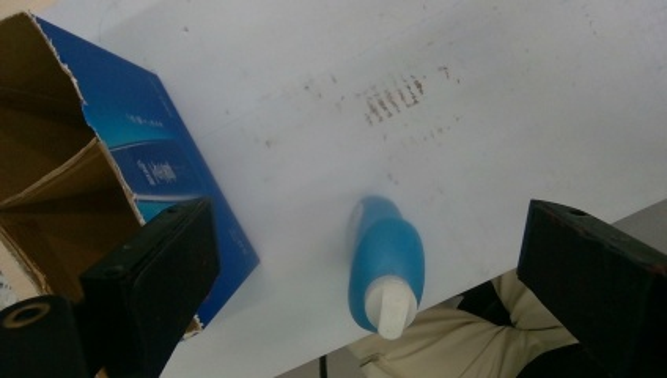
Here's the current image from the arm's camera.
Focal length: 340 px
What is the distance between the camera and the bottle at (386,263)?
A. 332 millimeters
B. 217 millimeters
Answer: B
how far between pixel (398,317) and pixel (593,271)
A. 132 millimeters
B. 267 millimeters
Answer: A
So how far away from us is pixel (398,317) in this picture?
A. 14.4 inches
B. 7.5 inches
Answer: B
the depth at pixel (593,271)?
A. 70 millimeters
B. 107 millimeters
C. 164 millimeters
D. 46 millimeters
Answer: A
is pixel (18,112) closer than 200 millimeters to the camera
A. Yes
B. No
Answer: B
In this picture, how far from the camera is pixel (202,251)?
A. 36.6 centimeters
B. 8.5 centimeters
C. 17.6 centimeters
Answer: B
